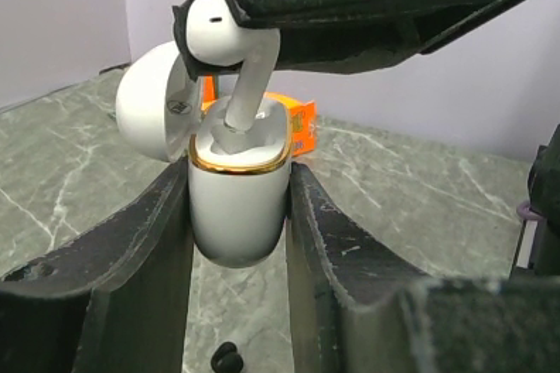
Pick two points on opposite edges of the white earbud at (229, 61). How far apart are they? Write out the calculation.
Real span ≈ 1.8 cm
Opposite edges: (187, 45), (269, 77)
Apparent span = √((269 − 187)² + (77 − 45)²) = 88 px
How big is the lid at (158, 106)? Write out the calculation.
Real span ≈ 2.1 cm
Opposite edges: (133, 64), (184, 147)
Apparent span = √((184 − 133)² + (147 − 64)²) = 97 px
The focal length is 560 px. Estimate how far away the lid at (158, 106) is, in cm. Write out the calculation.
Depth = focal length × real span / apparent span = 560 × 2.1 / 97 = 12.1 cm
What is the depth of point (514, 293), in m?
0.033
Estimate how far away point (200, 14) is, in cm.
10.4
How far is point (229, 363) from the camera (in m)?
0.395
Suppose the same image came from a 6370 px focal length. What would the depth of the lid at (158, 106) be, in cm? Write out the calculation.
Depth = focal length × real span / apparent span = 6370 × 2.1 / 97 = 137.9 cm
